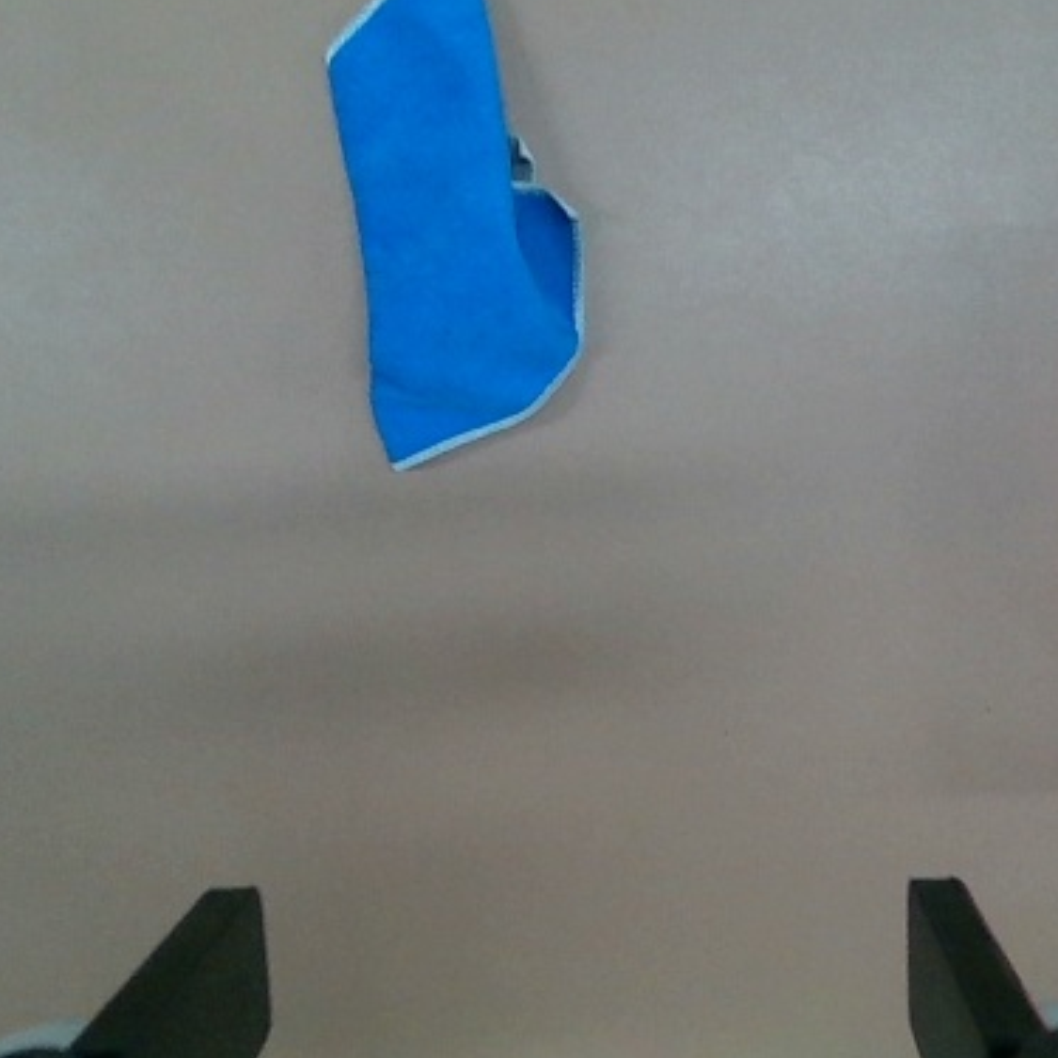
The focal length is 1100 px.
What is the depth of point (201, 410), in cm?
63.6
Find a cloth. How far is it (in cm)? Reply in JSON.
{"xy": [450, 246], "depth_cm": 59.6}
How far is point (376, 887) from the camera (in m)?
0.685
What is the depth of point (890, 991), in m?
0.691
